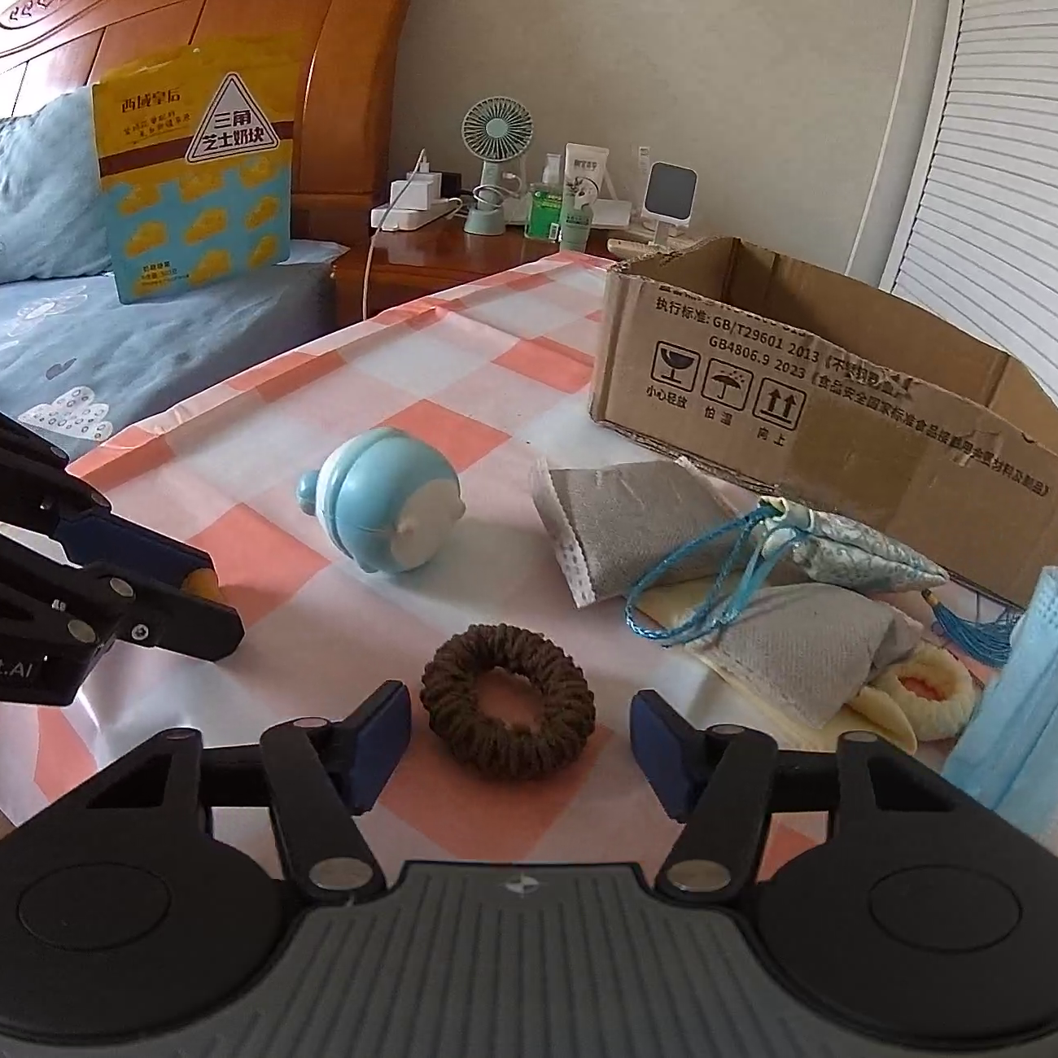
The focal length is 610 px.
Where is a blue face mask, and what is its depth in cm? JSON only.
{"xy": [1019, 740], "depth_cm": 12.2}
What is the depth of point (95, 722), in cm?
14.2
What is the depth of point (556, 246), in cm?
76.1
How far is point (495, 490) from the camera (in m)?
0.25
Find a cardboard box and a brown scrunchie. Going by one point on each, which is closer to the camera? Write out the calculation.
Cardboard box: at (802, 383), depth ≈ 22.7 cm
Brown scrunchie: at (508, 751), depth ≈ 14.6 cm
Depths: 14.6 < 22.7
Answer: brown scrunchie
